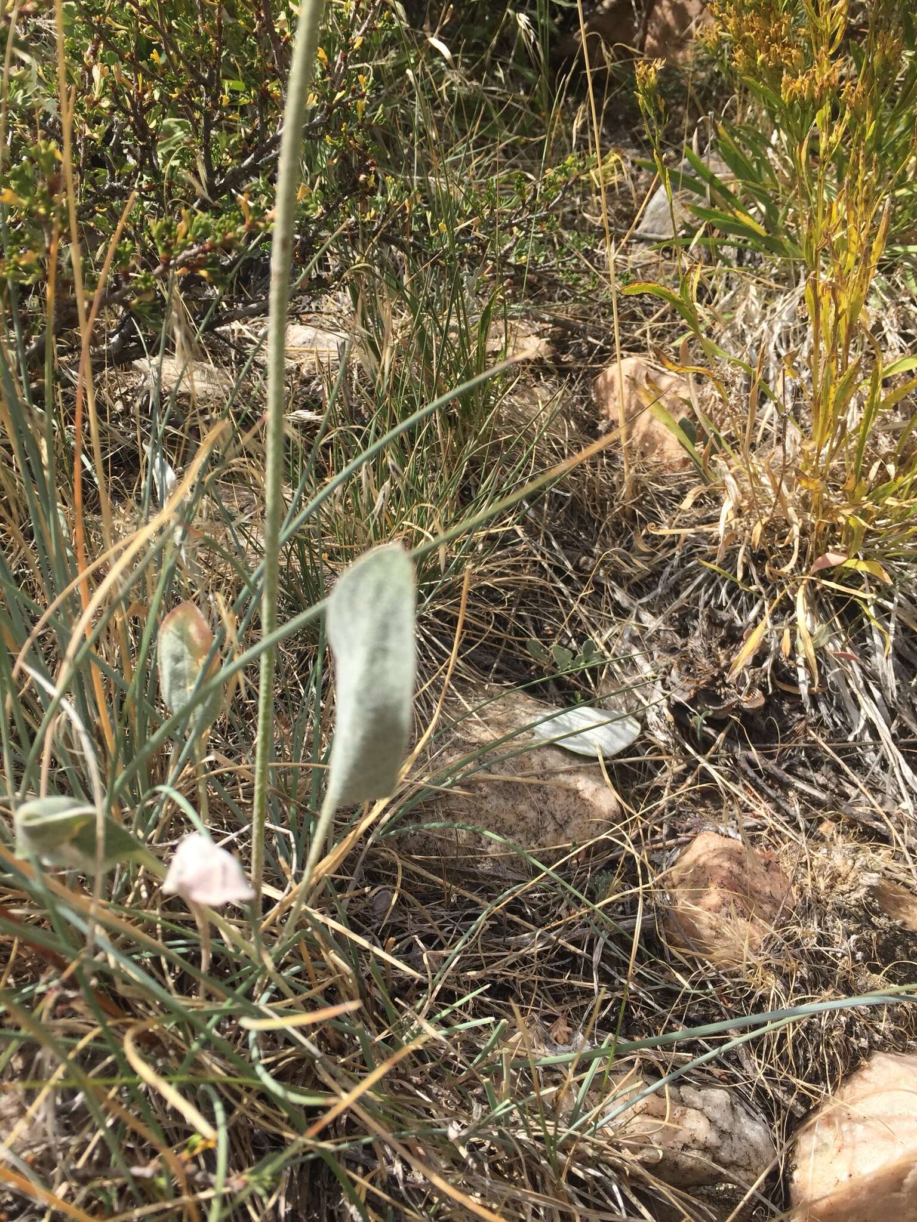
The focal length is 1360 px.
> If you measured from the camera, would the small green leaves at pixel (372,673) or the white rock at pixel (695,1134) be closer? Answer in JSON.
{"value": "small green leaves"}
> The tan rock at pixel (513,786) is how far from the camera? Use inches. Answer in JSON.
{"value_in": 22.5}
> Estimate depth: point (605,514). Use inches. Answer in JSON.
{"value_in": 27.7}
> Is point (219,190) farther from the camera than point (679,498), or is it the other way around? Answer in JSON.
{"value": "point (679,498)"}
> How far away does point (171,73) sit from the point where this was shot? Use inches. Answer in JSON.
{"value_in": 22.2}
